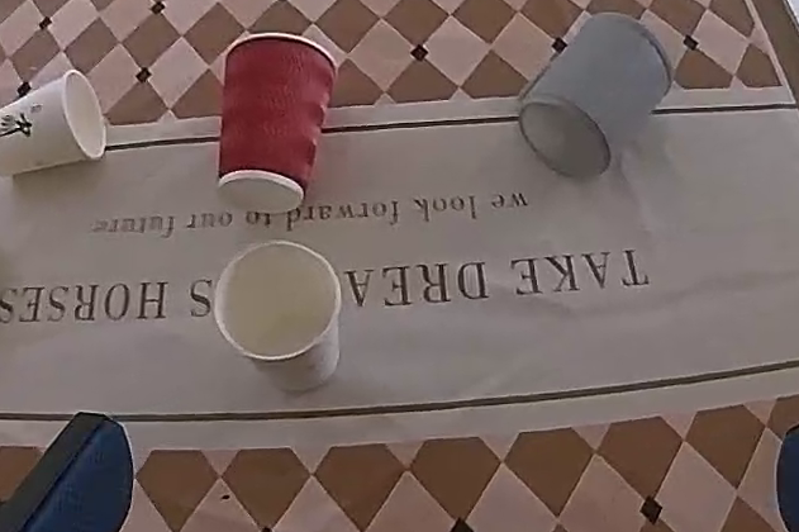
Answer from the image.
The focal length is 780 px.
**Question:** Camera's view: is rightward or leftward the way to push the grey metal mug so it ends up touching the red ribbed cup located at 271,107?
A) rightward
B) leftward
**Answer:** B

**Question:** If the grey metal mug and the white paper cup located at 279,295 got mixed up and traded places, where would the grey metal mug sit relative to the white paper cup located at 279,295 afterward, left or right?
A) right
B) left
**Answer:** B

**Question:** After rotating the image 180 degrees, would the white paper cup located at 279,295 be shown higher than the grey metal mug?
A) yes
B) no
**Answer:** A

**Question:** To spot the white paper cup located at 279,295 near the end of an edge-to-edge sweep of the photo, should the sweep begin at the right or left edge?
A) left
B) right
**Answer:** B

